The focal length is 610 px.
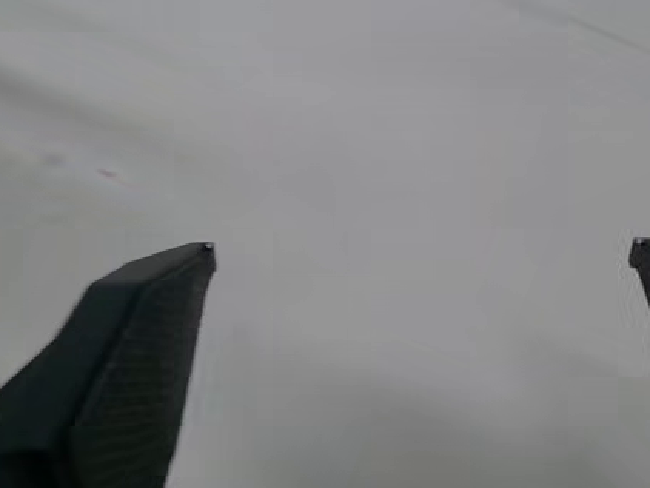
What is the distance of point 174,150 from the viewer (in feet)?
0.67

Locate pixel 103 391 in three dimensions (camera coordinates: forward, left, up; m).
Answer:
(0.065, 0.023, -0.015)

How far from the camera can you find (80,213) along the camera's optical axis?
18.9cm

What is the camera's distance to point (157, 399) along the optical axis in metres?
0.08

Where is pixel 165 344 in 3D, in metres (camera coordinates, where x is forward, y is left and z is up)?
(0.081, 0.021, -0.013)

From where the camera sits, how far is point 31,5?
0.786 feet

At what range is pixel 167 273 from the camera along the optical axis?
0.276ft

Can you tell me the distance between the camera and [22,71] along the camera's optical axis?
8.67 inches

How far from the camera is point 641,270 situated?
0.10 metres

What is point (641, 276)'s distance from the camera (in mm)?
97

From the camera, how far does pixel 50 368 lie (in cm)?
6.6
